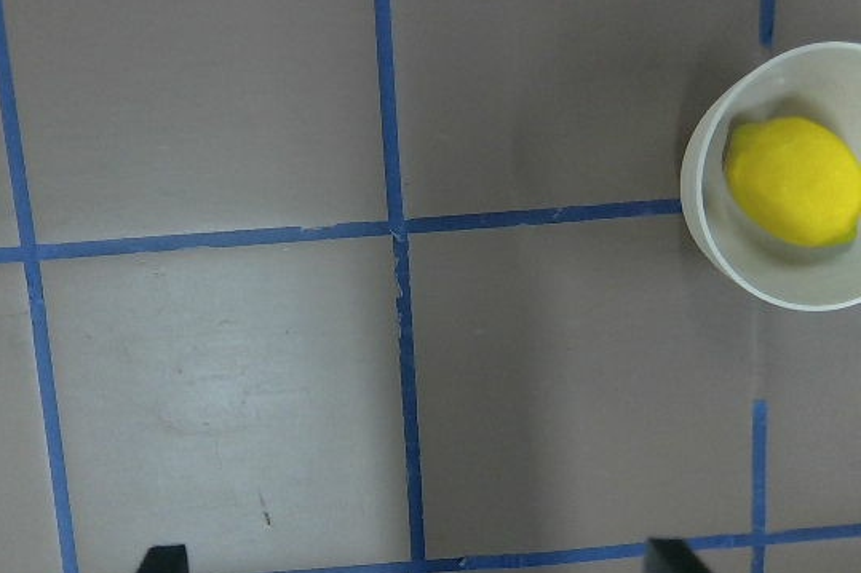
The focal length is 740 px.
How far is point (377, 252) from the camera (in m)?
0.483
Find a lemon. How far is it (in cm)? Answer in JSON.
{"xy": [791, 173], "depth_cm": 42.7}
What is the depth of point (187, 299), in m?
0.484
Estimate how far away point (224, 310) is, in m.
0.486
